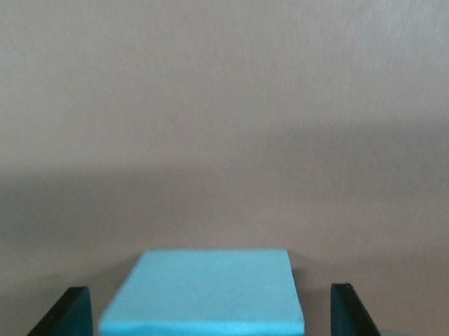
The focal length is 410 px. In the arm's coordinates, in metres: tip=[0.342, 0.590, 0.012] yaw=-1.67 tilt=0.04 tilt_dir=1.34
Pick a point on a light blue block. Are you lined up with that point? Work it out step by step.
Light blue block: at (198, 321)
Going straight down, the gripper lands at: (212, 290)
Offset right in the picture ≈ 0.000 m
Offset up in the picture ≈ 0.010 m, after correcting for the viewing angle (in raw pixels, the point is below the landing spot)
Picture right, in the arm's axes = (cos(yaw), sin(yaw)) = (cos(-1.67), sin(-1.67)) = (-0.099, -0.995)
Picture up, in the arm's axes = (-sin(yaw), cos(yaw)) = (0.995, -0.099)
Move = offset right × picture right + offset up × picture up = 0.000 × (-0.099, -0.995) + 0.010 × (0.995, -0.099) = (0.010, -0.001) m
Goal = tip + move = (0.342, 0.590) + (0.010, -0.001) = (0.352, 0.589) m
Distance to move = √(0.010² + (-0.001)²) = 0.010 m
Lined up (within 0.02 m)? 0.010 < 0.02, so yes
